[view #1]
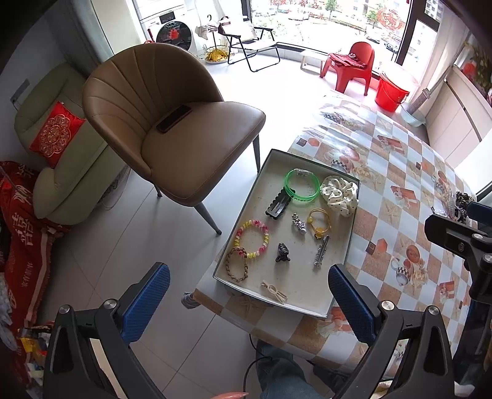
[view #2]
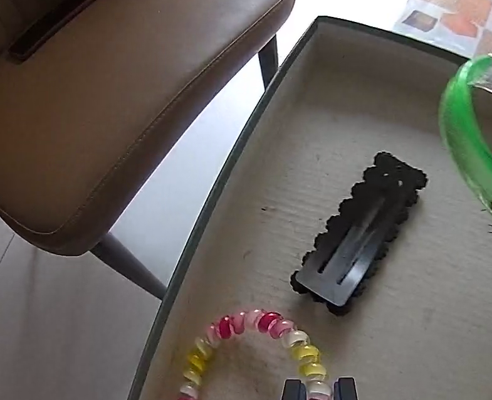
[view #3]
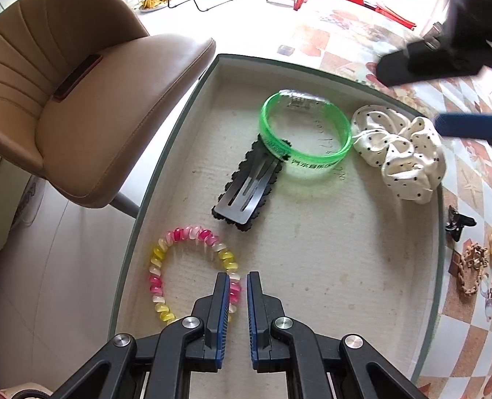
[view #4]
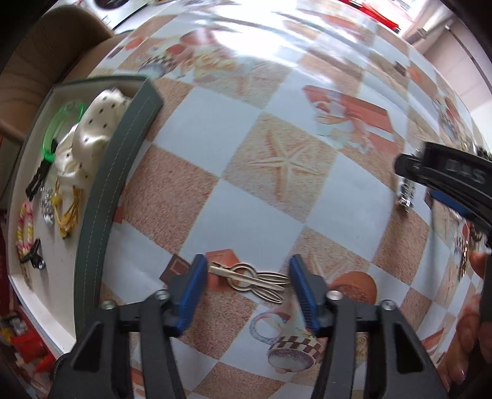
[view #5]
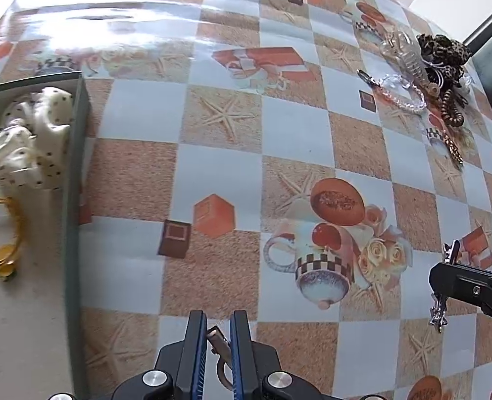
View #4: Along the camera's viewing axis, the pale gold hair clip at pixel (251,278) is five inches out.
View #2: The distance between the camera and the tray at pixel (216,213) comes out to six inches.
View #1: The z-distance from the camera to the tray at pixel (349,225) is fourteen inches.
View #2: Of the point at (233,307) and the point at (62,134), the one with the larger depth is the point at (62,134).
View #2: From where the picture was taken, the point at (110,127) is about sixteen inches away.
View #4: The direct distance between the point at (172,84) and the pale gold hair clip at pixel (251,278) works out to seven inches.
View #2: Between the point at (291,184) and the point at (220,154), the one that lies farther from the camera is the point at (220,154).
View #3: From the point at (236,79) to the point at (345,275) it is eight inches.
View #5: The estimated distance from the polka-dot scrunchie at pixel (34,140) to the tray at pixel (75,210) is two inches.
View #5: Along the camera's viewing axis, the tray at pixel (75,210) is seven inches out.
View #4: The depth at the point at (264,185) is five inches.
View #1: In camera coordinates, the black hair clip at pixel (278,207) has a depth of fifteen inches.
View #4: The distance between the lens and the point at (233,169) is five inches.
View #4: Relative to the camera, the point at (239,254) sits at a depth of five inches.
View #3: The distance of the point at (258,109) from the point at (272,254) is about five inches.
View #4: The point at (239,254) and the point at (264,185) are two inches apart.
